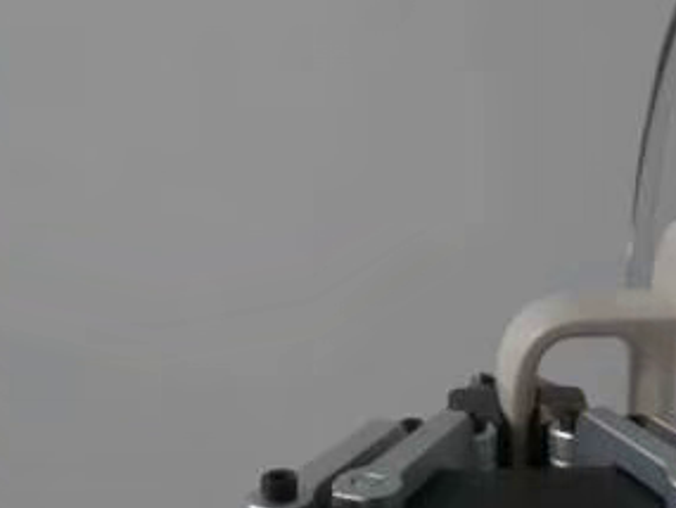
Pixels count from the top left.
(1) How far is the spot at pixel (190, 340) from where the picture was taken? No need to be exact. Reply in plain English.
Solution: Somewhere near 65 centimetres.
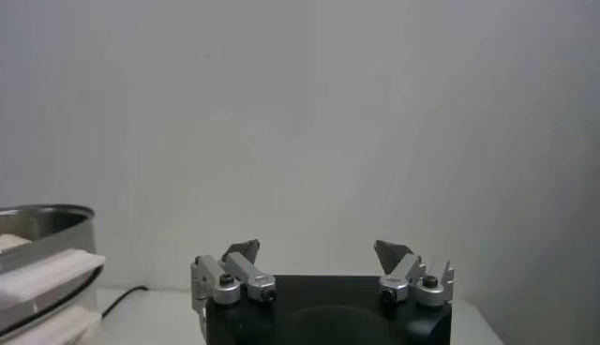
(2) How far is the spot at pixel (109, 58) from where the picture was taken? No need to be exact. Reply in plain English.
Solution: Somewhere near 59 centimetres.
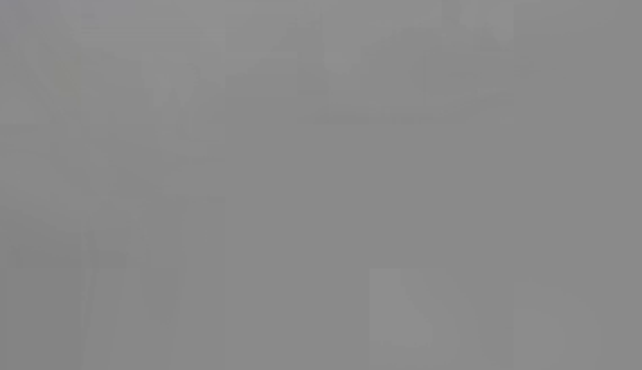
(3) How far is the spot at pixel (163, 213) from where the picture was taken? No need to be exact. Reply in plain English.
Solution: Somewhere near 62 centimetres.
